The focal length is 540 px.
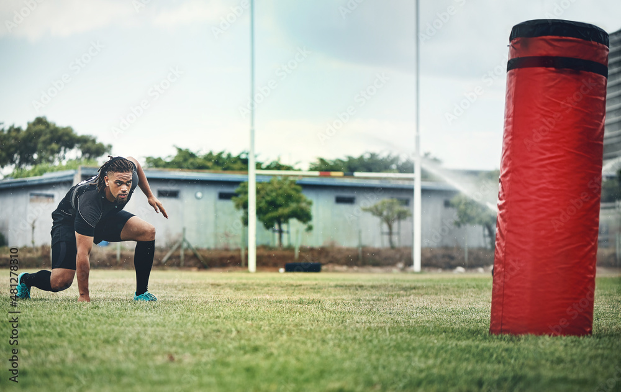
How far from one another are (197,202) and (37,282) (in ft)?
53.9

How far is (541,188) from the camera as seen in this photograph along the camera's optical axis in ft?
14.6

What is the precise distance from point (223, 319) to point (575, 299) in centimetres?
305

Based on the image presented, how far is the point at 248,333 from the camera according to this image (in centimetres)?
433

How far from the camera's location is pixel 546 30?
4.52 m

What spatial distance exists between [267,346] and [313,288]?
604 centimetres

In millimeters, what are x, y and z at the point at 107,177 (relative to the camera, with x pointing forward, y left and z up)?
(6703, 2496, 222)

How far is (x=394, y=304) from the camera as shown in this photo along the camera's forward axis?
7.04 metres

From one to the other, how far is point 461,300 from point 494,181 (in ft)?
60.6

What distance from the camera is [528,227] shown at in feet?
14.6

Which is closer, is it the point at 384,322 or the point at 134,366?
the point at 134,366

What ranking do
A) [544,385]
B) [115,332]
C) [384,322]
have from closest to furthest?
[544,385]
[115,332]
[384,322]

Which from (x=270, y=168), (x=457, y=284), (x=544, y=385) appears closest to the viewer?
(x=544, y=385)

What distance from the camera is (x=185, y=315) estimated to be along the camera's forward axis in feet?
17.6

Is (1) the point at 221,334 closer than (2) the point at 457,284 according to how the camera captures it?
Yes

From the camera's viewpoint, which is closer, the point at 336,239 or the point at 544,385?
the point at 544,385

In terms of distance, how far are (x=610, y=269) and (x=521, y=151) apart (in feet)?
70.0

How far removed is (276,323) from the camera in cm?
494

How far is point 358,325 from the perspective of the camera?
4949 mm

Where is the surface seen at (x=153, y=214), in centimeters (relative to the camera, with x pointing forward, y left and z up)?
(1714, 494, -57)

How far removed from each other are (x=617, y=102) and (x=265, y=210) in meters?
56.5

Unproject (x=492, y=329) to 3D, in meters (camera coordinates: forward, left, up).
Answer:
(4.65, -1.55, -1.14)

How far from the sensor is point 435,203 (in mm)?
26656
